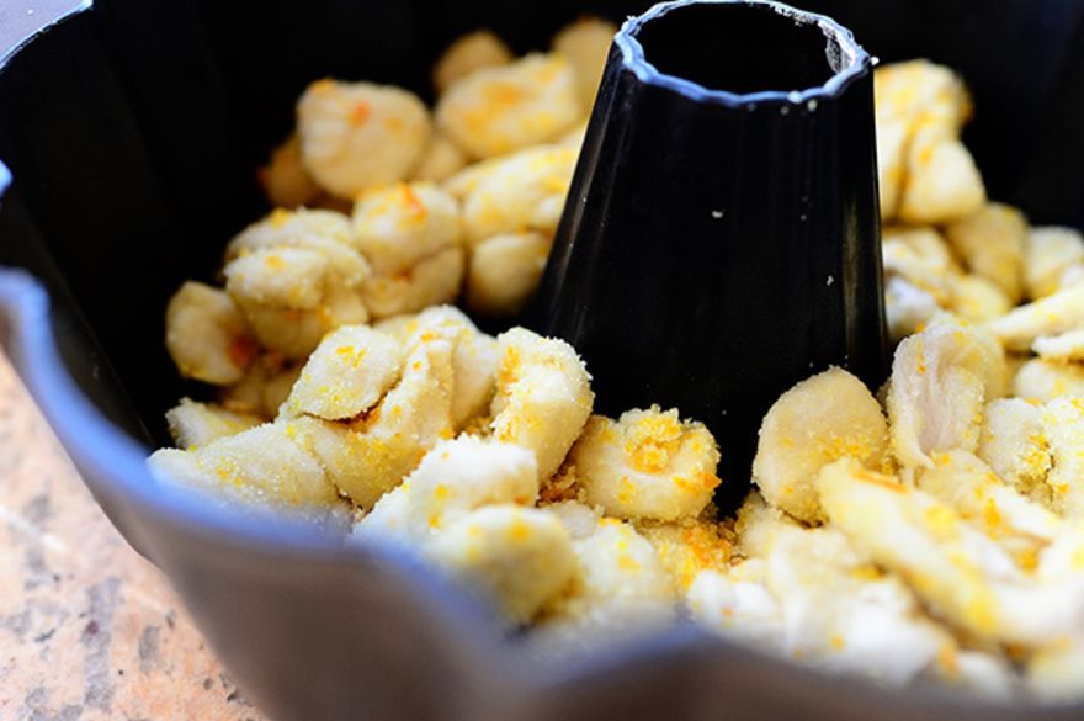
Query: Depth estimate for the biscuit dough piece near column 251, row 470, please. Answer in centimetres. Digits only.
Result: 32.2
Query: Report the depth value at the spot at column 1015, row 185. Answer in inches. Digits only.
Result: 17.5
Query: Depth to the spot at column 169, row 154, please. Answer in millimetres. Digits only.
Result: 393
